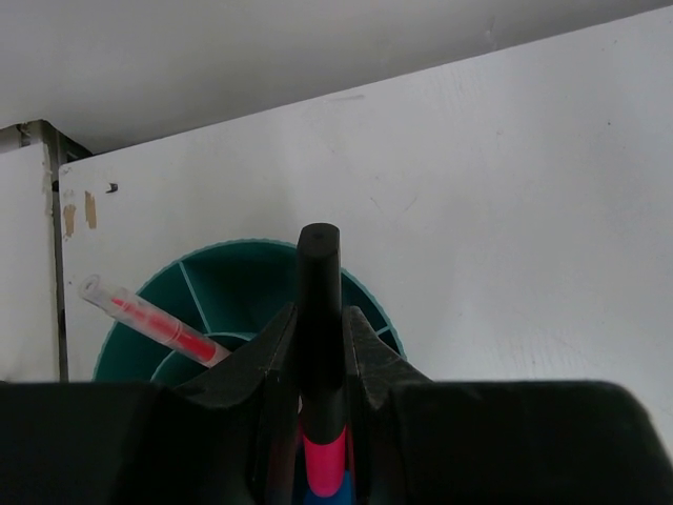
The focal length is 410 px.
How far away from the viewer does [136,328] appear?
0.136m

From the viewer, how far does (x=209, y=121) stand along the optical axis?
36.6 centimetres

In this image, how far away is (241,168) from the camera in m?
0.307

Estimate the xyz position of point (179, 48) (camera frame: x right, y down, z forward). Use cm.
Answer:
(-11.4, -14.9, 29.1)

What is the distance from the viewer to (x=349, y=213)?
0.946 feet

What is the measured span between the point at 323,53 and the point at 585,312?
261 mm

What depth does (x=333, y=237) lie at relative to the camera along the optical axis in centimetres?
11.3

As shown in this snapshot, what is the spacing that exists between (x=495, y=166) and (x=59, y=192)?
343 mm

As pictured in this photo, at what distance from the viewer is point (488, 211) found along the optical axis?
27.4 centimetres

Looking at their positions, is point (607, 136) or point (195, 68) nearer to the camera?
point (607, 136)

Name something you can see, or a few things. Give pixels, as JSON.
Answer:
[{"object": "clear tube pen", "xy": [148, 318]}]

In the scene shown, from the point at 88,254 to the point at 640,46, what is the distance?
42.4 centimetres

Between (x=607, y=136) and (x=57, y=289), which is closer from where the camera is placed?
(x=607, y=136)

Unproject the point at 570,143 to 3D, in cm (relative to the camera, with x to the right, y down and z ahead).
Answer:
(15.6, -7.7, 27.5)

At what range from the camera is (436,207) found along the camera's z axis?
11.02 inches

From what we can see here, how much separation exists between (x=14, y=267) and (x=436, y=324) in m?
0.320

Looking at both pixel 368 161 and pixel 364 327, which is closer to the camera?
pixel 364 327

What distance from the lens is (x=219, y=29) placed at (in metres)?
0.281
